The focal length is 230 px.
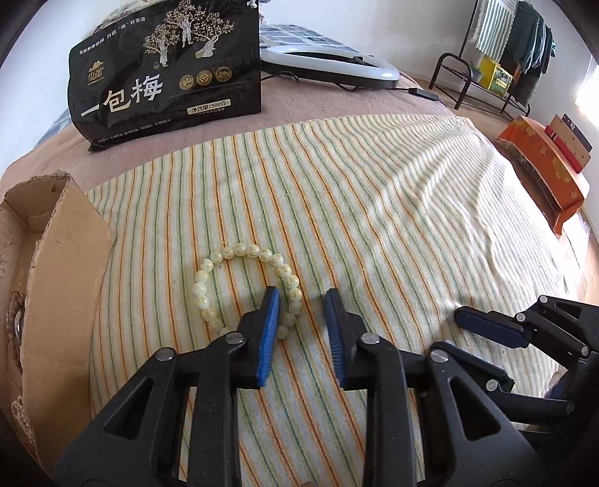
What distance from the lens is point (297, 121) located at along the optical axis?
220 mm

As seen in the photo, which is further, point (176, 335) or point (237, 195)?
point (237, 195)

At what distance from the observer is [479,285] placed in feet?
0.431

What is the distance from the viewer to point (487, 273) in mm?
136

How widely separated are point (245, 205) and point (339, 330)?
10.2 cm

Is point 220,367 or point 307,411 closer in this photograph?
point 220,367

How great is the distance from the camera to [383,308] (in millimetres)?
120

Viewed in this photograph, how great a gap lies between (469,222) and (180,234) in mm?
226

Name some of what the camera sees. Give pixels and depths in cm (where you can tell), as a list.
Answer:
- black snack bag [169, 75]: 16.4 cm
- open cardboard box [64, 240]
- orange box [543, 169]
- pale cream bead bracelet [240, 251]
- striped cloth [374, 210]: 15.5 cm

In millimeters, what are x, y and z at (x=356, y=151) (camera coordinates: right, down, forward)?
(50, -75, 191)

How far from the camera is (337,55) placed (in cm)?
37.7

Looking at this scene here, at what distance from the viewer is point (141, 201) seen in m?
0.146

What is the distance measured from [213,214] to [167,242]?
0.119 feet

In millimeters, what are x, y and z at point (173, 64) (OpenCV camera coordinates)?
(-129, -173, 158)

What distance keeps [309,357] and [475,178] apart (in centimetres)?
24.4

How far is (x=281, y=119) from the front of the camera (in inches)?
8.67

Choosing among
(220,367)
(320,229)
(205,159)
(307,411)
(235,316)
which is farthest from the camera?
(205,159)

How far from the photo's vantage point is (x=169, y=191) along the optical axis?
0.152 m
